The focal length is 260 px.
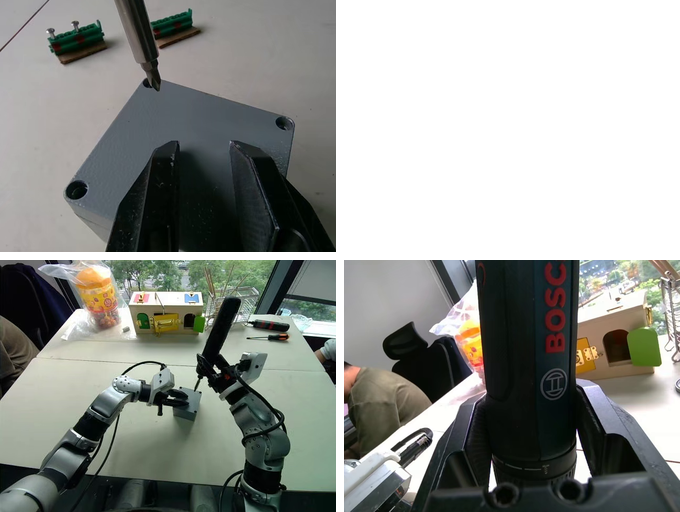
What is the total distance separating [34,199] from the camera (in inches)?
6.17

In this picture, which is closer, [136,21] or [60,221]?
[136,21]

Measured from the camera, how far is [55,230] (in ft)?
0.48

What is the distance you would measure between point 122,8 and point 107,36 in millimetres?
189

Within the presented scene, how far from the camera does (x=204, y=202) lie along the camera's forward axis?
8.9cm

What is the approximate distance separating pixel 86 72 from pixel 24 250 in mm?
143

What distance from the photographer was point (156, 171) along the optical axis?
0.243ft

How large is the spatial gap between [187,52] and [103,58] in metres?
0.08

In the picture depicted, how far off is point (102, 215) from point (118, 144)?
0.097 feet

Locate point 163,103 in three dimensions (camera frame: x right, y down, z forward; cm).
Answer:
(-0.2, -1.0, 12.0)

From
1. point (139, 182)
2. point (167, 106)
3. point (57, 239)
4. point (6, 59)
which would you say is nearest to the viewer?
point (139, 182)

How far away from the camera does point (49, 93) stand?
8.27 inches

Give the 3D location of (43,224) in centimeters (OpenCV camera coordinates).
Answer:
(-7.1, 5.6, 14.7)

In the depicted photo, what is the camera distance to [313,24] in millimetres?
270

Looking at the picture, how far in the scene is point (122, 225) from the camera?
0.06 m

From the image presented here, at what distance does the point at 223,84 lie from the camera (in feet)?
0.70

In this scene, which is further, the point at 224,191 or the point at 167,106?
the point at 167,106

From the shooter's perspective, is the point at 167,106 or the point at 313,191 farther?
the point at 313,191

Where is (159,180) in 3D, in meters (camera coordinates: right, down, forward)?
(-0.002, 0.015, 0.070)

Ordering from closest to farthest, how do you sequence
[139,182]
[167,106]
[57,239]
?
[139,182] → [167,106] → [57,239]

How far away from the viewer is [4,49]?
245mm

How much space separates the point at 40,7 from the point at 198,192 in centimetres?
29.7
